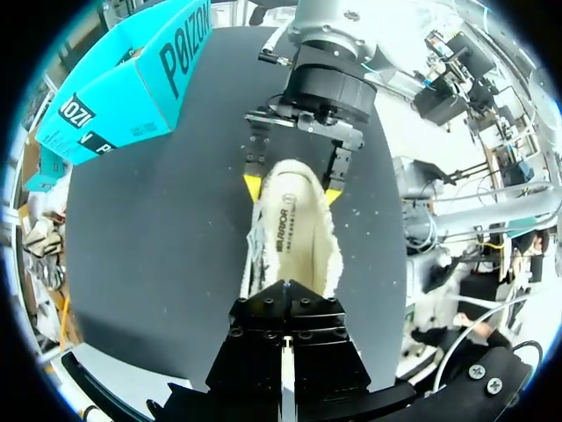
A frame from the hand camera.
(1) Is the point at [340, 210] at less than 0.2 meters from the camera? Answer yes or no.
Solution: No
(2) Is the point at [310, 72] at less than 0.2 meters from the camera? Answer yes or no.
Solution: Yes
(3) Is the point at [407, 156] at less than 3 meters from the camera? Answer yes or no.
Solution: Yes
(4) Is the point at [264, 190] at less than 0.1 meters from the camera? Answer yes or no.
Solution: No
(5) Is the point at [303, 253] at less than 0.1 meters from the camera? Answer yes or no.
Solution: No
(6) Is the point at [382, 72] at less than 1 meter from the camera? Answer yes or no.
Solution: No
